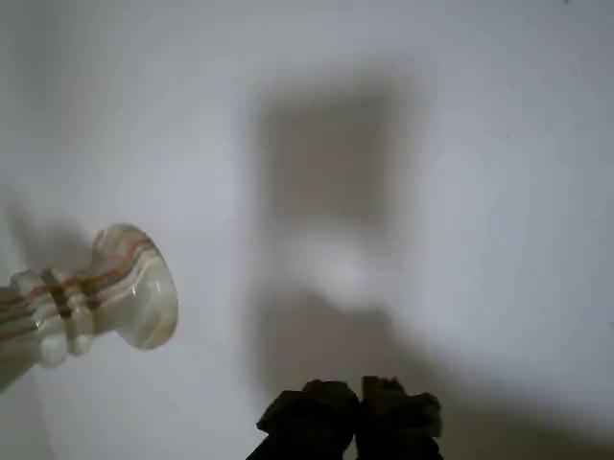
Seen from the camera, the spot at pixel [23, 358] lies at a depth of 0.122m.
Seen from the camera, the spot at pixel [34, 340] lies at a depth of 0.123m.
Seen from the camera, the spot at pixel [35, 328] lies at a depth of 0.123m.
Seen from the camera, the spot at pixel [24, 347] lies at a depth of 0.122m.
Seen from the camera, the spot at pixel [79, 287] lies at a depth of 0.136m.
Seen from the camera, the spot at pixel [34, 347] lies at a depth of 0.124m.
